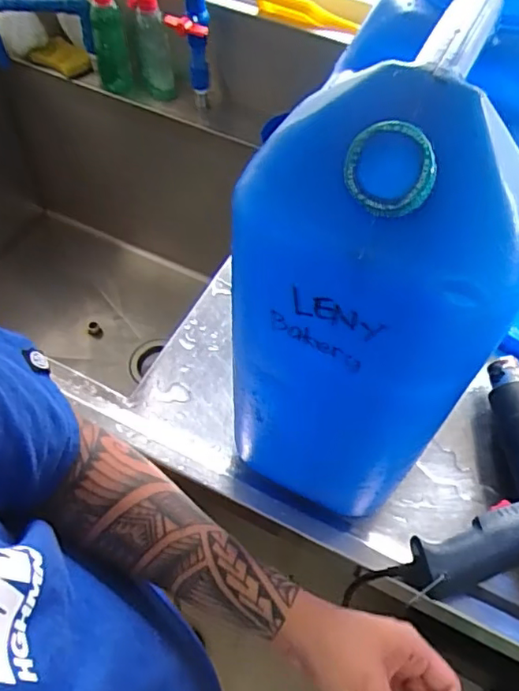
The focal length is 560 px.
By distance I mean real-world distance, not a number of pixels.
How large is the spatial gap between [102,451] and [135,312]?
803mm

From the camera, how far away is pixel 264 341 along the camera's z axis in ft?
1.223

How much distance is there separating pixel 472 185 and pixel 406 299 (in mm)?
61

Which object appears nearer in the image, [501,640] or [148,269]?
[501,640]

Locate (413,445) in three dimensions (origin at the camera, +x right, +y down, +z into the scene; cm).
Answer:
(11.2, 7.3, 41.0)

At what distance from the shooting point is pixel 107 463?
42.1 centimetres

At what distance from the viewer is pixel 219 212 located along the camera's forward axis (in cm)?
104.7

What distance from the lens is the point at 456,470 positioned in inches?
23.26

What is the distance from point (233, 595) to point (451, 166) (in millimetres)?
318

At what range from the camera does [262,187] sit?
29.0 centimetres

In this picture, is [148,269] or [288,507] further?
[148,269]

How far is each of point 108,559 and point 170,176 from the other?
748 millimetres

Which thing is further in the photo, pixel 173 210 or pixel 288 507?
pixel 173 210

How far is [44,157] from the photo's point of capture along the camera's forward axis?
1081mm

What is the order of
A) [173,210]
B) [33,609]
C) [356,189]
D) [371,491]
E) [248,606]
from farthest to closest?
[173,210]
[371,491]
[248,606]
[33,609]
[356,189]

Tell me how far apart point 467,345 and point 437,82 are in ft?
0.430

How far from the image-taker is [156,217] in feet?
3.647

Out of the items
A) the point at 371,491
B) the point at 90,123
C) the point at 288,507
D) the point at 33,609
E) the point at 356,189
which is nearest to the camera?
the point at 356,189

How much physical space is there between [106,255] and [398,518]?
84.7cm

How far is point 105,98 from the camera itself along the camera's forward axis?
918mm

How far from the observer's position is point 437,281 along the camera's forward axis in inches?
10.46

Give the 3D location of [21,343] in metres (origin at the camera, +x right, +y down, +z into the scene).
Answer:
(-0.178, -0.002, 0.422)

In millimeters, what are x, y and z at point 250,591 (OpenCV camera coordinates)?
(-6, 174, 403)
